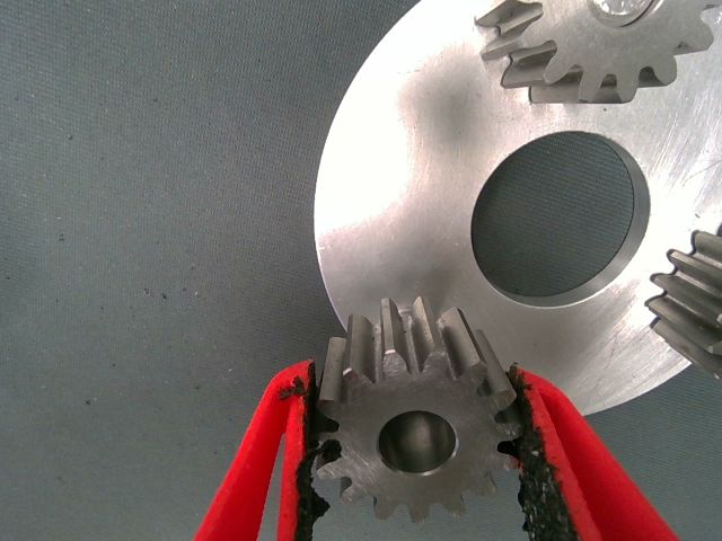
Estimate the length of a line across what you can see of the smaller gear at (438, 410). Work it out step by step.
True size ≈ 3.6 cm
Endpoints: (320, 410), (512, 410)
Apparent size = 512 − 320 = 192 px
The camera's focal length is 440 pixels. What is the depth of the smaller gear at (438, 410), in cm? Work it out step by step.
Distance from the camera = focal length × true size ÷ apparent size = 440 × 3.6 ÷ 192 = 8.2 cm
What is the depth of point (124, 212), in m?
0.128
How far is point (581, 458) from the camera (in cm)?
7.1
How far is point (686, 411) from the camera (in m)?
0.160
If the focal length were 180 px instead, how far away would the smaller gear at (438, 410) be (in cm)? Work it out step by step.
Distance from the camera = focal length × true size ÷ apparent size = 180 × 3.6 ÷ 192 = 3.4 cm
